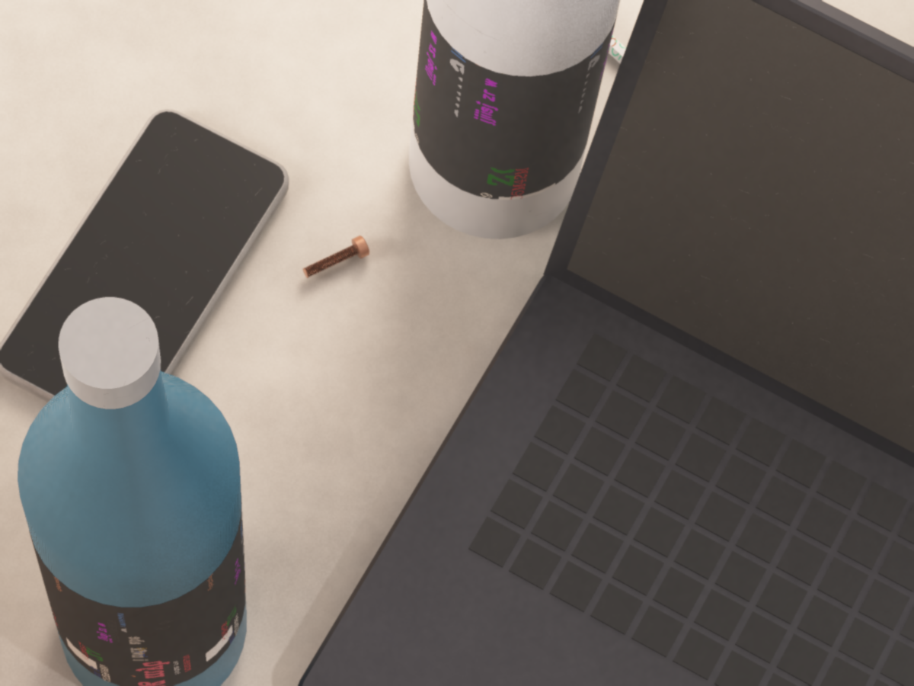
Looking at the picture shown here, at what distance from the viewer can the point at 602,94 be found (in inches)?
46.59

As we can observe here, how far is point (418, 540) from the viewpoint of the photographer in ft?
3.562

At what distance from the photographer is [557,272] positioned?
113.2 cm

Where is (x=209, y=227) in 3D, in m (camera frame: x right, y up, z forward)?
(-0.106, 0.050, 1.138)

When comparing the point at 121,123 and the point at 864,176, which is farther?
the point at 121,123

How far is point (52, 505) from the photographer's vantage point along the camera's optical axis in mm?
881

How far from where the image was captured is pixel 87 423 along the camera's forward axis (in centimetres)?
82.8

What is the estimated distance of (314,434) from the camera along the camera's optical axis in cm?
111.3

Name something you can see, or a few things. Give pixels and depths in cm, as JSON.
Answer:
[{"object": "bottle", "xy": [135, 511], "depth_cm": 87.0}]

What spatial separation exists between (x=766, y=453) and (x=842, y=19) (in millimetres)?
214

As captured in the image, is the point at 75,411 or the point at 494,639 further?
the point at 494,639

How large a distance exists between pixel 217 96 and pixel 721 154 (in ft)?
0.820

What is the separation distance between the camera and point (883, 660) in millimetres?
1078

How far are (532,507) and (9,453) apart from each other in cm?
21.9

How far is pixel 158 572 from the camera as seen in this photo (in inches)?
35.17

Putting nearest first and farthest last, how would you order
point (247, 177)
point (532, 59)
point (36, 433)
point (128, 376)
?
point (128, 376) → point (36, 433) → point (532, 59) → point (247, 177)

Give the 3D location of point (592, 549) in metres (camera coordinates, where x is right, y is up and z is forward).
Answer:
(0.056, -0.085, 1.088)

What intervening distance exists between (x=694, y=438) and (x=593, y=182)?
0.117 meters
